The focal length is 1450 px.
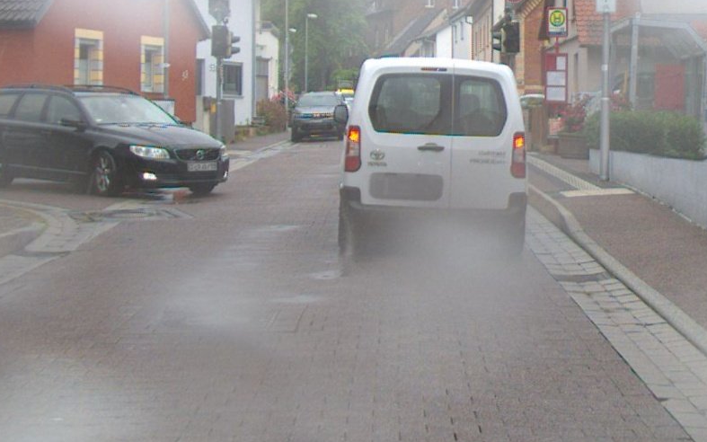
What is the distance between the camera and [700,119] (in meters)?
26.5

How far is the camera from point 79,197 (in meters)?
20.3

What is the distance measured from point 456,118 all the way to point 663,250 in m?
2.22

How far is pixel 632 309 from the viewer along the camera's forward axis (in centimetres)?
1032

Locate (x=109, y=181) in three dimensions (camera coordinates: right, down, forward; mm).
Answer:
(-3389, -550, 20944)

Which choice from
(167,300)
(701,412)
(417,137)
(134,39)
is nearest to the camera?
(701,412)

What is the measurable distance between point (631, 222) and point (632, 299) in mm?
4944

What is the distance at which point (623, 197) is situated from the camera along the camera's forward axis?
17566 millimetres

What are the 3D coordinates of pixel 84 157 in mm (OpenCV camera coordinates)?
(-3735, -863, 20980)

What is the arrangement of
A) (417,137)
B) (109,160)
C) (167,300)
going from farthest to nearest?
(109,160) → (417,137) → (167,300)

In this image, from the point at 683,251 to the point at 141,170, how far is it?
9.71m

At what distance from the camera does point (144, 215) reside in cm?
1765

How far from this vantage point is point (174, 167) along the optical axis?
20.9m

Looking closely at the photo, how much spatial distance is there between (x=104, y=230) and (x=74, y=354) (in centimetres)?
752

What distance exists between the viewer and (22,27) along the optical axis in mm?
34426

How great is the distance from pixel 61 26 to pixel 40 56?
1.08m

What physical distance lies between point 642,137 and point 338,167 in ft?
32.6

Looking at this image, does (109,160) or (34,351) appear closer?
(34,351)

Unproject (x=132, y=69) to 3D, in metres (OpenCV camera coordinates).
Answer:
(-5.64, -3.74, 38.14)

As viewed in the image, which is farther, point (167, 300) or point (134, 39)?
point (134, 39)

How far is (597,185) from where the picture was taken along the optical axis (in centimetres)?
2062

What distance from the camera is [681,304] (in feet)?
32.9
